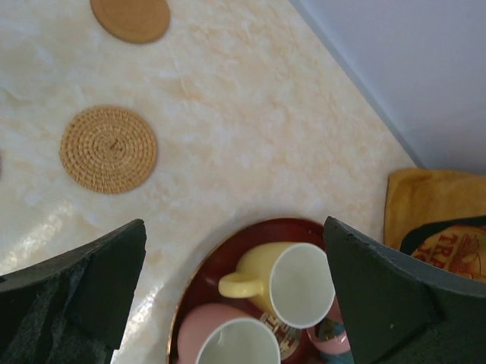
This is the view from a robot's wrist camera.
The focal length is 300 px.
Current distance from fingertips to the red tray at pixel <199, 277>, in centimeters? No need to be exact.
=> The red tray at pixel <199, 277> is 22 centimeters away.
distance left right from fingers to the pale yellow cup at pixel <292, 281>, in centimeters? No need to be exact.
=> It comes to 6 centimeters to the right.
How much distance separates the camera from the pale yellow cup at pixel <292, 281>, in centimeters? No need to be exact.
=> Its depth is about 34 centimeters.
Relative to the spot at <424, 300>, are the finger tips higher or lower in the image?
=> The finger tips are higher in the image.
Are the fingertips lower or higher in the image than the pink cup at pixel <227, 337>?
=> The fingertips are higher in the image.
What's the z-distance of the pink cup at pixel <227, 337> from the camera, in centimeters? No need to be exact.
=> The depth is 34 centimeters.
